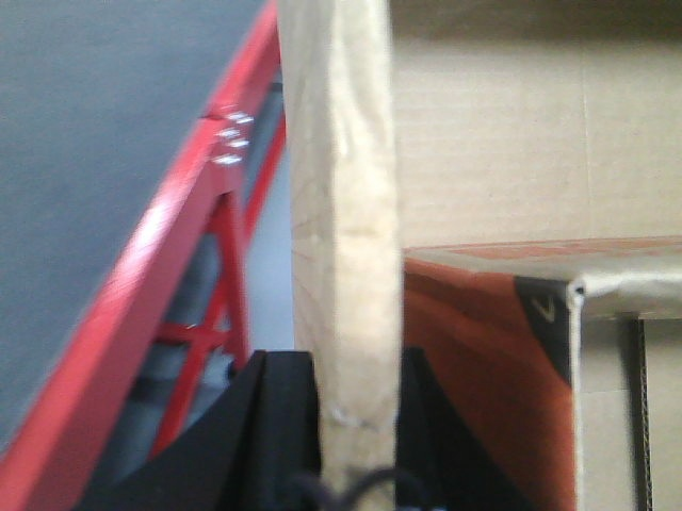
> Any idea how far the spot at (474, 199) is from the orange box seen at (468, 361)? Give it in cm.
Measured in 3D, the distance from the spot at (474, 199) to the orange box seen at (468, 361) is 13.6 centimetres.
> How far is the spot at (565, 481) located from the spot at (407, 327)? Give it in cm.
The spot at (407, 327) lies at a distance from the spot at (565, 481) of about 9.0 centimetres.
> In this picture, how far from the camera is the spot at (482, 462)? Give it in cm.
The depth at the spot at (482, 462) is 7.6 centimetres.
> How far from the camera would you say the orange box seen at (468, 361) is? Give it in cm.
The range from the camera to the orange box seen at (468, 361) is 14.6 centimetres.
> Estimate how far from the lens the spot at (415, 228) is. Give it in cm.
The spot at (415, 228) has a depth from the camera of 28.8 centimetres.
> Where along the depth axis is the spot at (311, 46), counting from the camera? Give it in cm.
The camera sees the spot at (311, 46) at a depth of 11.4 centimetres.
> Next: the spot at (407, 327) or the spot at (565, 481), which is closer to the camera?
Between the spot at (407, 327) and the spot at (565, 481), the one more in the foreground is the spot at (565, 481).
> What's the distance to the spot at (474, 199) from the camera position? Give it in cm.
The spot at (474, 199) lies at roughly 26.7 centimetres from the camera.
